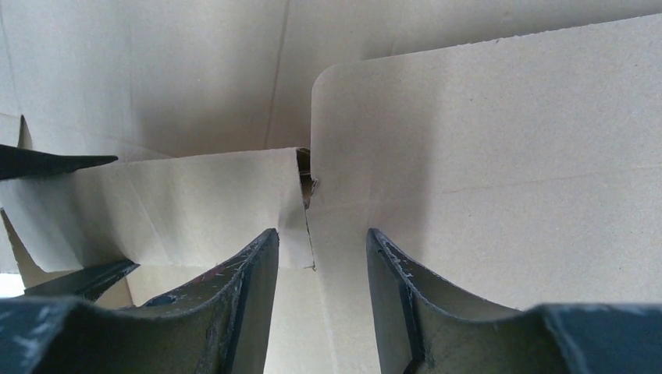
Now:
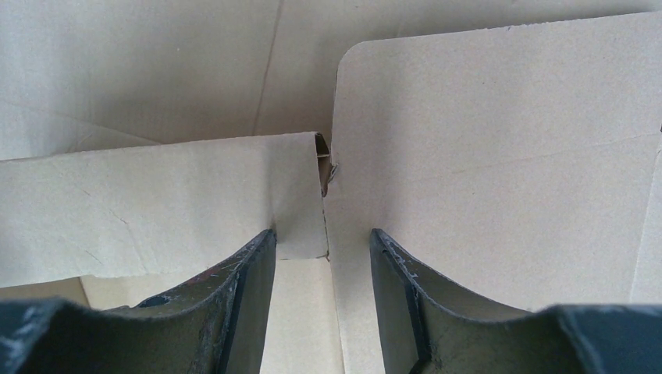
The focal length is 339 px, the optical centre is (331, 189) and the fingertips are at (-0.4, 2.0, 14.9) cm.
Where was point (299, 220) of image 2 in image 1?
[286, 229]
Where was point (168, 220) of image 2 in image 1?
[181, 222]
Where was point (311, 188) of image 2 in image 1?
[294, 200]
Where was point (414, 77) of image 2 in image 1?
[390, 96]
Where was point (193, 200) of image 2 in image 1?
[198, 206]
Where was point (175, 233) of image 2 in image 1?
[188, 233]
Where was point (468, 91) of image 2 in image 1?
[454, 108]
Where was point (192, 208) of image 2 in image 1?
[198, 213]
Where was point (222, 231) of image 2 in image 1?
[223, 235]
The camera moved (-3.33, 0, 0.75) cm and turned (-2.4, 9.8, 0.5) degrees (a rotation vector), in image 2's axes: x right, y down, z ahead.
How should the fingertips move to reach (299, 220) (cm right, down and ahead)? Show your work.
Match in image 1: (286, 229)
Lens distortion: small
With the camera's turn undone = (286, 229) rotated by (2.4, -9.8, -0.5) degrees = (226, 217)
Shift in x = 226 - 299 = -73 px
Pixels from centre = 226 - 331 = -105 px
Depth = (focal length * move right - pixels from centre * move ahead) / shift = (339 * (-3.33) - (-105) * 0.75) / (-73) = (-1128.87 - (-78.75)) / (-73) = -1050.12 / (-73) = 14.4 cm
Right of the camera = (x - centre x) * depth / focal length = (299 - 331) * 14.4 / 339 = -1.4 cm
Down from the camera = (y - centre y) * depth / focal length = (220 - 189) * 14.4 / 339 = 1.3 cm
Offset = (right, down, depth) - fingertips = (-1.4, 1.3, 14.4) - (-0.4, 2.0, 14.9) = (-1.0, -0.7, -0.5) cm
Between the fingers? yes
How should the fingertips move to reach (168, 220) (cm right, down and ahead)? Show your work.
Match in image 1: (181, 222)
Lens distortion: small
With the camera's turn undone = (181, 222) rotated by (2.4, -9.8, -0.5) degrees = (106, 212)
Shift in x = 106 - 168 = -62 px
Pixels from centre = 106 - 331 = -225 px
Depth = (focal length * move right - pixels from centre * move ahead) / shift = (339 * (-3.33) - (-225) * 0.75) / (-62) = (-1128.87 - (-168.75)) / (-62) = -960.12 / (-62) = 15.5 cm
Right of the camera = (x - centre x) * depth / focal length = (168 - 331) * 15.5 / 339 = -7.5 cm
Down from the camera = (y - centre y) * depth / focal length = (220 - 189) * 15.5 / 339 = 1.4 cm
Offset = (right, down, depth) - fingertips = (-7.5, 1.4, 15.5) - (-0.4, 2.0, 14.9) = (-7.1, -0.6, 0.6) cm
Between the fingers? no
